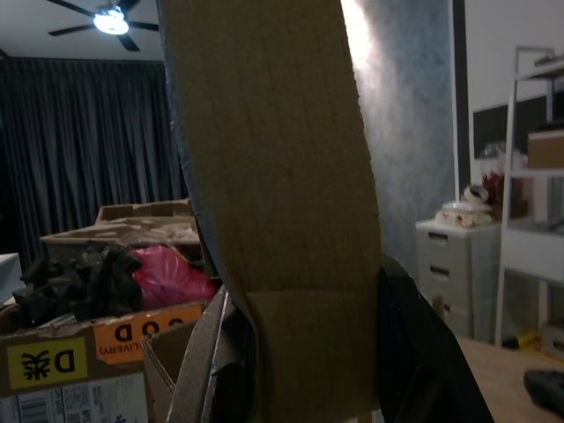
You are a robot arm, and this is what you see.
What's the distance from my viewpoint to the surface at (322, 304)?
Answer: The range from the camera to the surface at (322, 304) is 7.8 cm.
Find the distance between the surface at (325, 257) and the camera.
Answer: The distance between the camera and the surface at (325, 257) comes out to 7.8 cm.
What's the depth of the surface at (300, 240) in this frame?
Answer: In camera coordinates, the surface at (300, 240) has a depth of 7.7 cm.
